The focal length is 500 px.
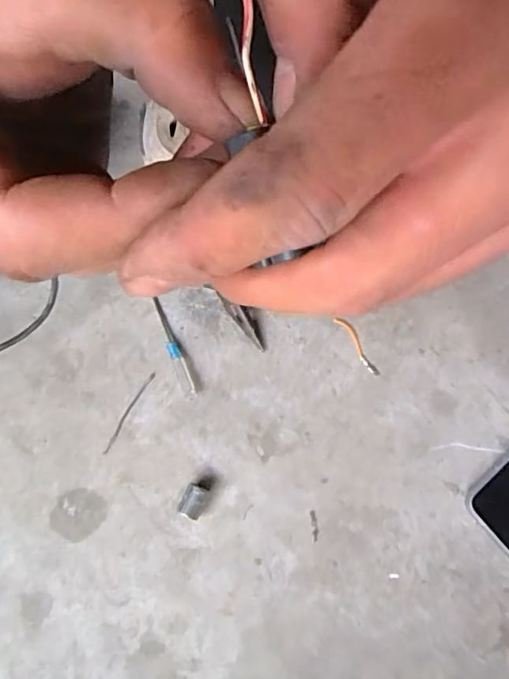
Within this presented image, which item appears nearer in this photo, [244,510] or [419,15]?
[419,15]

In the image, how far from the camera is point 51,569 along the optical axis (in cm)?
39.9

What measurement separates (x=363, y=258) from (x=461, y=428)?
0.38 metres

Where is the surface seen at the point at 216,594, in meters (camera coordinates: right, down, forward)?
(-0.030, 0.200, 0.396)

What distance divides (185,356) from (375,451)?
182mm

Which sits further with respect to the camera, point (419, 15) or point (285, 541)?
point (285, 541)

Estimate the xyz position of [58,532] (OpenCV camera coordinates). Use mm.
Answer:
(-156, 153, 403)

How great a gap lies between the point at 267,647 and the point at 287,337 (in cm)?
24.6

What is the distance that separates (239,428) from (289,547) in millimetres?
102

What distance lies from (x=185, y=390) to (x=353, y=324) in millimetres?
161

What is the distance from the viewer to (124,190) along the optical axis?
10.0cm

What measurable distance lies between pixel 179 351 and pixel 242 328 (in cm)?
5.9

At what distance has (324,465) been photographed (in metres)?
0.42

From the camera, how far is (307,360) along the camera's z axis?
44.4 centimetres

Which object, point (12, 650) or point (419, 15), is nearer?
point (419, 15)

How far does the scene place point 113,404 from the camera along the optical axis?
0.43 metres

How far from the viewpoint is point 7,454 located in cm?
42.0

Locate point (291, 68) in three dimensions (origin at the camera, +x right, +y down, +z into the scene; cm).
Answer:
(0.8, -5.6, 10.2)

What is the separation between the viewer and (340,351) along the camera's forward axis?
17.53 inches

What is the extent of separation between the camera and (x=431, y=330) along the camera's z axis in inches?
17.80

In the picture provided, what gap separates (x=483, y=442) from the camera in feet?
1.39
